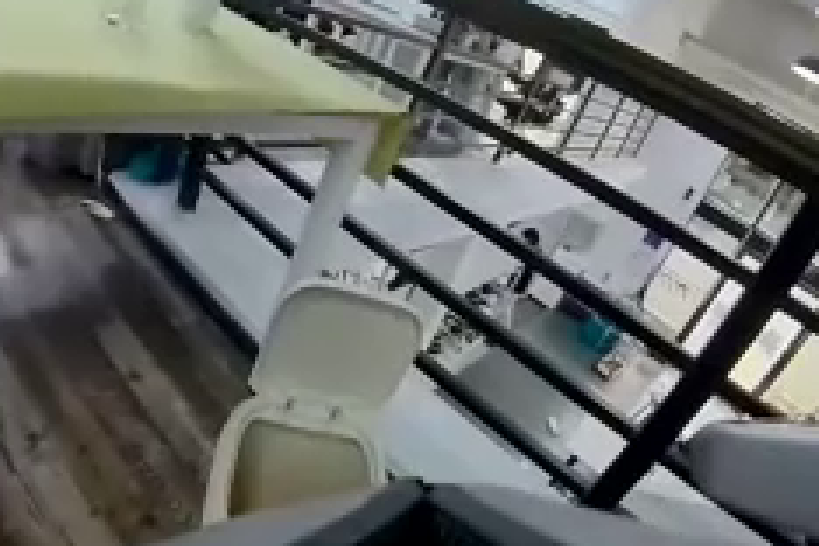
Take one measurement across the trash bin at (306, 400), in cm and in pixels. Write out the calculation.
Real size ≈ 19.3 cm
Opposite edges: (248, 395), (381, 429)
Size in pixels = √((381 - 248)² + (429 - 395)²) = 137 px
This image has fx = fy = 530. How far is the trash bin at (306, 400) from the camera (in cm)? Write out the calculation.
Distance from the camera = focal length · real size / size in pixels = 530 · 19.3 / 137 = 74.7 cm
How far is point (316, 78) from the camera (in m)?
0.892
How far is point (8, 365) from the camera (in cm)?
97.0
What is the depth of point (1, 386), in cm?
92.1
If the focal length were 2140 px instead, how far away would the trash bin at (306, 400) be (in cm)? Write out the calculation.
Distance from the camera = focal length · real size / size in pixels = 2140 · 19.3 / 137 = 301.5 cm
